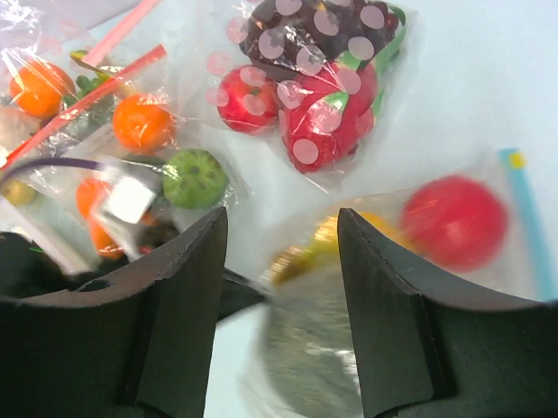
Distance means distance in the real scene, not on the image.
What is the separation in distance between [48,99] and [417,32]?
1.508 feet

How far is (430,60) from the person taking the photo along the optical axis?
371 millimetres

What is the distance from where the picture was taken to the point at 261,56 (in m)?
0.32

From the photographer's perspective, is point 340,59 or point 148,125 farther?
point 148,125

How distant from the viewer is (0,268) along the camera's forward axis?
216 millimetres

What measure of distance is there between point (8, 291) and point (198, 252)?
0.17 meters

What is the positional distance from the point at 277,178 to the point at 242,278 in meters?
0.13

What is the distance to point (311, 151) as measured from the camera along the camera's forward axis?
32.8 cm

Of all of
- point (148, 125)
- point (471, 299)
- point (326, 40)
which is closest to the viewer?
point (471, 299)

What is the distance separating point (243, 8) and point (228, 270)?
0.825 feet

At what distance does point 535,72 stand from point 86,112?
49.5 centimetres

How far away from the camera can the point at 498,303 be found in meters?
0.07

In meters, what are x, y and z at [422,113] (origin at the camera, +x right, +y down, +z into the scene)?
(0.147, -0.099, 0.360)

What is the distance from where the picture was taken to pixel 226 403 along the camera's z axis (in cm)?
36.9

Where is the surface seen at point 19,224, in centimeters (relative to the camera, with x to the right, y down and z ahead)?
(-32.8, 2.0, 44.2)

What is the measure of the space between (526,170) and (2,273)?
406 mm

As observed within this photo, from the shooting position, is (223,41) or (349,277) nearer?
(349,277)

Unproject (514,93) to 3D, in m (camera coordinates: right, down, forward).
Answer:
(0.222, -0.109, 0.328)

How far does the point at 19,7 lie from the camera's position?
42.5 centimetres

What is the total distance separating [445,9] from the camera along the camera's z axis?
1.255ft

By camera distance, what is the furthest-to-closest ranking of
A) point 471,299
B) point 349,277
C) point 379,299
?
point 349,277 → point 379,299 → point 471,299

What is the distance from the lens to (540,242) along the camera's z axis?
0.945ft

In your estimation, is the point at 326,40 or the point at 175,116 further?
the point at 175,116
